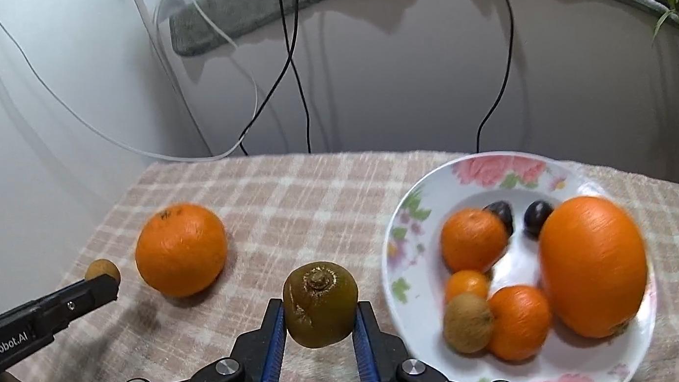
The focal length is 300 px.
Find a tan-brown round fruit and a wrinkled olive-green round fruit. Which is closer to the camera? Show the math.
Tan-brown round fruit: at (102, 267), depth ≈ 16.8 cm
Wrinkled olive-green round fruit: at (320, 291), depth ≈ 10.6 cm
Depths: 10.6 < 16.8
Closer: wrinkled olive-green round fruit
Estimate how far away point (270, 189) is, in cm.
27.3
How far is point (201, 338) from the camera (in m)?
0.188
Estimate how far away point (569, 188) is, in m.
0.158
